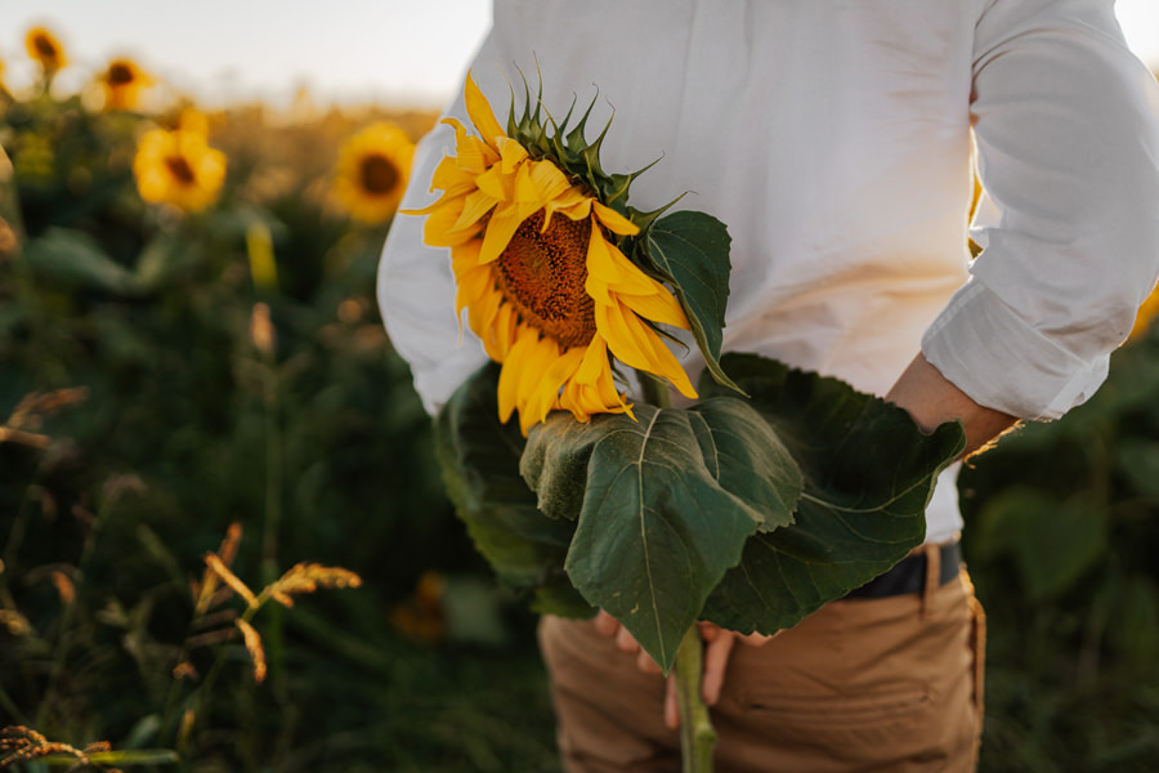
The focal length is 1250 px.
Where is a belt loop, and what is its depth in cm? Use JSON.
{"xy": [931, 577], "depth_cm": 112.7}
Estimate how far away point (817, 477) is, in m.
0.948
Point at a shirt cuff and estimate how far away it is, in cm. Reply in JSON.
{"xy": [1007, 358], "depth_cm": 90.8}
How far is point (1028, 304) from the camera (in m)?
0.885
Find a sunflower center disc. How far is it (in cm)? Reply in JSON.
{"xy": [550, 278], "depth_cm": 86.9}
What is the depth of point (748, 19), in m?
0.939
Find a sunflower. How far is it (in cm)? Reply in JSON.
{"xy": [547, 267], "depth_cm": 86.8}
